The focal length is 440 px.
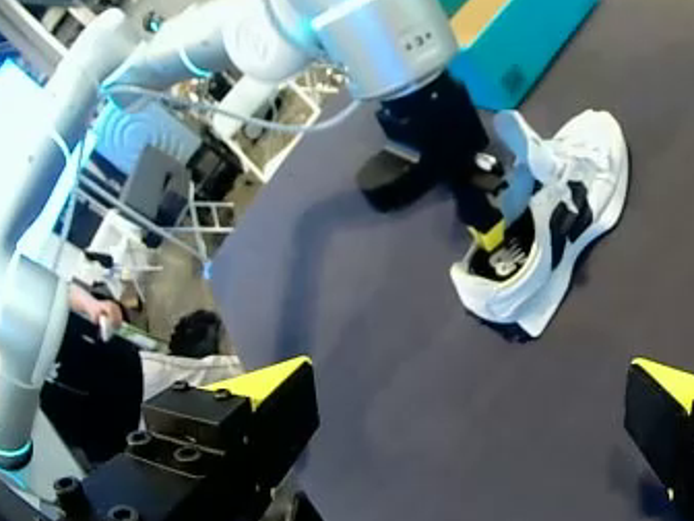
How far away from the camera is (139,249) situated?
13.934 feet

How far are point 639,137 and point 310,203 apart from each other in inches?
25.25

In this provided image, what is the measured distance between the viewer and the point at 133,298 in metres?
4.11

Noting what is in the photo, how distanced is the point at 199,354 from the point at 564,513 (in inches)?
99.29

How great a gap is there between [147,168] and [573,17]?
2905 mm

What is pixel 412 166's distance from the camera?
1.096ft

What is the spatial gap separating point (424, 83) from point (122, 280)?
4.55 metres

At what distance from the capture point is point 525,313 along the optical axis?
42.4cm

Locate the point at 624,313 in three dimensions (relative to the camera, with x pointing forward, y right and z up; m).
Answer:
(0.374, 0.276, -0.061)

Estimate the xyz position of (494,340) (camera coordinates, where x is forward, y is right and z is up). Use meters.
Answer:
(0.478, 0.166, -0.095)

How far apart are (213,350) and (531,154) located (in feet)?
8.36

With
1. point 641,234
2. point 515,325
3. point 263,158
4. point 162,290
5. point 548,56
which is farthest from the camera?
point 162,290

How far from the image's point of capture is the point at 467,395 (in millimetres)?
473

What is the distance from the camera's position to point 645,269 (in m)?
0.37

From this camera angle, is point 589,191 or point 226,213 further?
point 226,213

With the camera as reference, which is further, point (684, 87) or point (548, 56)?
point (548, 56)

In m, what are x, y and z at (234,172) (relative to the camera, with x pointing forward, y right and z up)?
(3.702, -1.016, 0.729)

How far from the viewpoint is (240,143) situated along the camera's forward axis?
3788mm

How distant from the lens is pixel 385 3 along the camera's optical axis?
0.26 meters

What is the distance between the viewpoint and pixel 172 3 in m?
6.01

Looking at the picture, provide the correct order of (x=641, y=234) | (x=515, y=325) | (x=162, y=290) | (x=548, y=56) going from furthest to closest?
(x=162, y=290)
(x=548, y=56)
(x=515, y=325)
(x=641, y=234)

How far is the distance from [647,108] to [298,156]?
803 mm

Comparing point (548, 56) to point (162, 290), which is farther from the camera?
point (162, 290)
